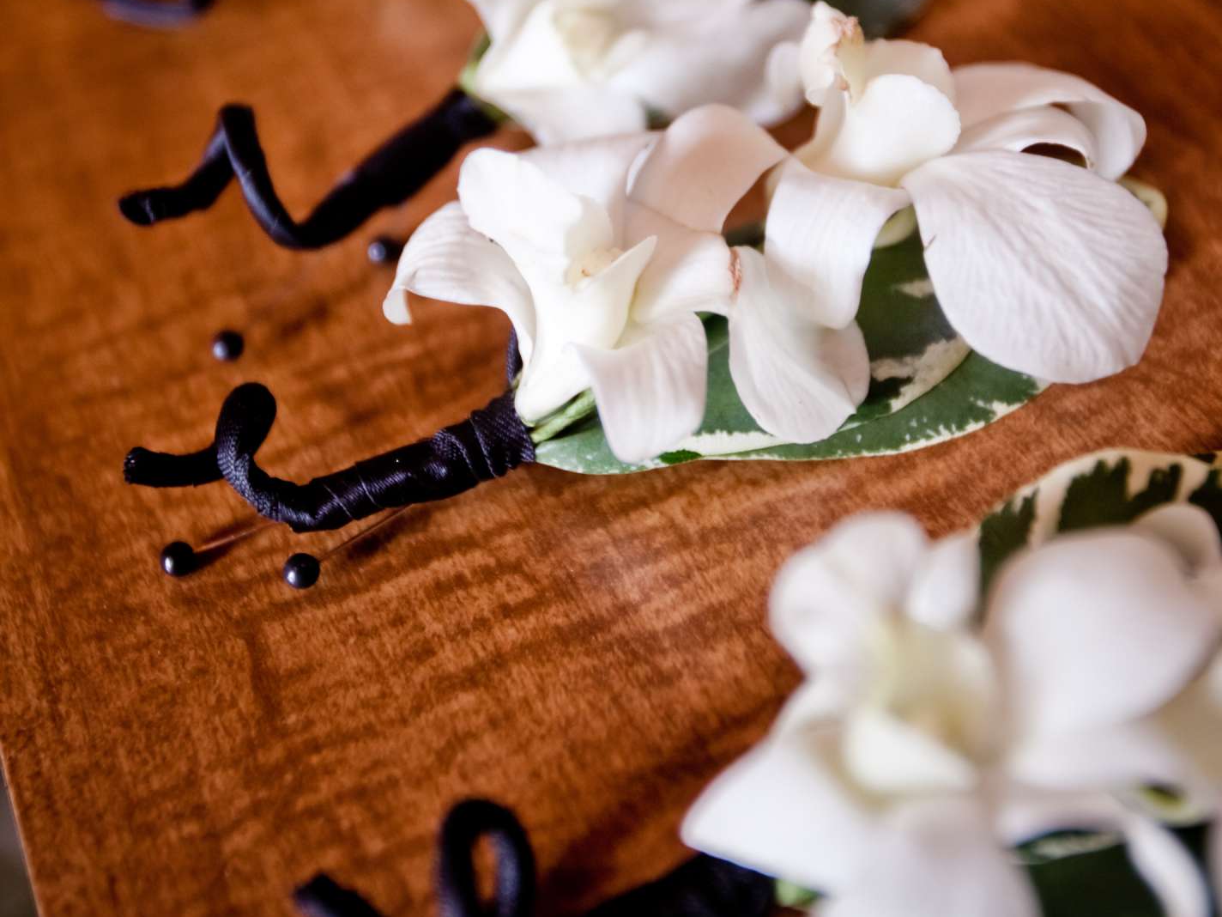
The white orchid petal at (1040, 262) is roughly 24 mm across.
The segment joining the green leaf at (894, 396) and the orchid flower center at (922, 711) has a length of 55 mm.
The orchid flower center at (922, 711) is roughly 16 mm across.
The range from the camera to the white orchid petal at (1040, 262) is 244 mm.
Of the orchid flower center at (922, 711) and the boutonniere at (768, 309), the one farther from the camera is the boutonniere.
In real life, the boutonniere at (768, 309) is about 123 mm long.
